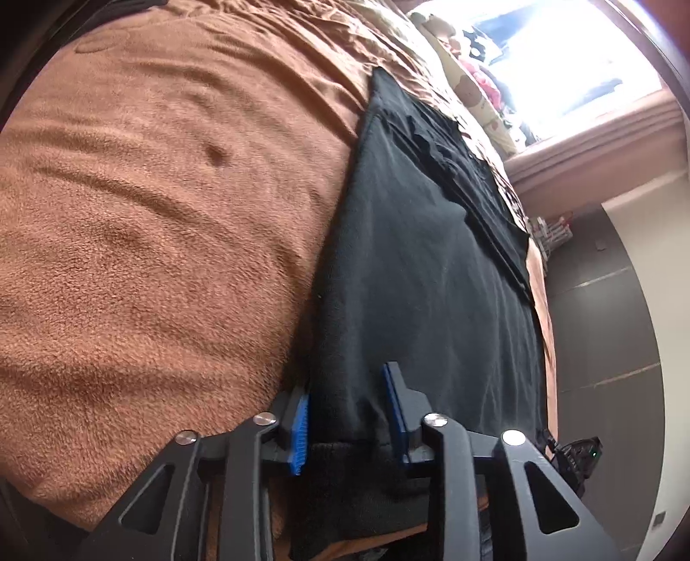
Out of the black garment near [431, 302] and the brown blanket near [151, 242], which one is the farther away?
the black garment
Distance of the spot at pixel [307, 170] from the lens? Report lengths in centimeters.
approx. 14.8 cm
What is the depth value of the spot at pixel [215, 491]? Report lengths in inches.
approx. 2.6 in
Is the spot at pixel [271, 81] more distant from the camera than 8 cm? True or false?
true
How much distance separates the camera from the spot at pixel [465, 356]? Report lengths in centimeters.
approx. 19.7 cm
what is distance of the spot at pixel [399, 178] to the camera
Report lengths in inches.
approx. 8.4 in
